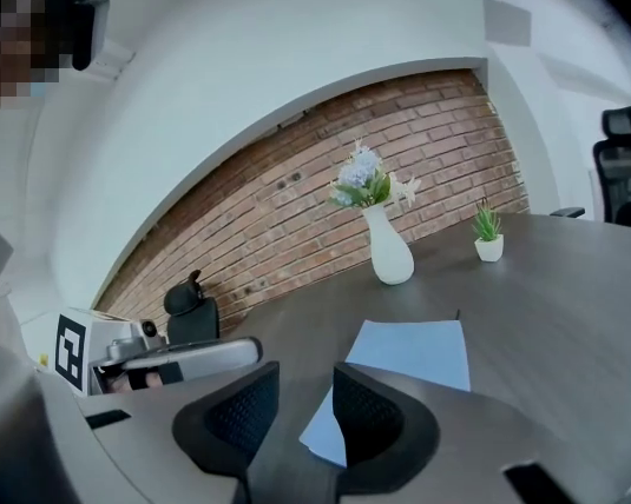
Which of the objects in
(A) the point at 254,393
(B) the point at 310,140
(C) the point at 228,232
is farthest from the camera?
(C) the point at 228,232

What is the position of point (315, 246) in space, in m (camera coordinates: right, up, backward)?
(0.000, 0.022, -0.740)

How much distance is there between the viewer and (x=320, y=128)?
0.661 m

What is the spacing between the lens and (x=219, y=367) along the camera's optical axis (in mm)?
95

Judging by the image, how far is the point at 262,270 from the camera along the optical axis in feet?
2.578

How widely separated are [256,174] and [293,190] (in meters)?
0.177

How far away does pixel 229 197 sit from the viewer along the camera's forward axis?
0.752 m

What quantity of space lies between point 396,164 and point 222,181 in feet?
2.445

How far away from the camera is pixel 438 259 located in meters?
0.432

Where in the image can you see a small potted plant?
(487, 241)

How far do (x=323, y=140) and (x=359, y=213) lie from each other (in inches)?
12.89

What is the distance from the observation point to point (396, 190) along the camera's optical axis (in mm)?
364

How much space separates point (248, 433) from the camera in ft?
0.170

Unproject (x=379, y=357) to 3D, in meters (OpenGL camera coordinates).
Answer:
(0.090, -0.144, -0.213)

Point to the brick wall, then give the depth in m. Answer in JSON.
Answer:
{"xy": [288, 204], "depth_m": 0.727}

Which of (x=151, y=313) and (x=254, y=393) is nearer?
(x=254, y=393)

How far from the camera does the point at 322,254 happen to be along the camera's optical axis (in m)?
0.741

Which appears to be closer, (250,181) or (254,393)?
(254,393)

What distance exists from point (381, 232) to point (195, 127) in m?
0.818
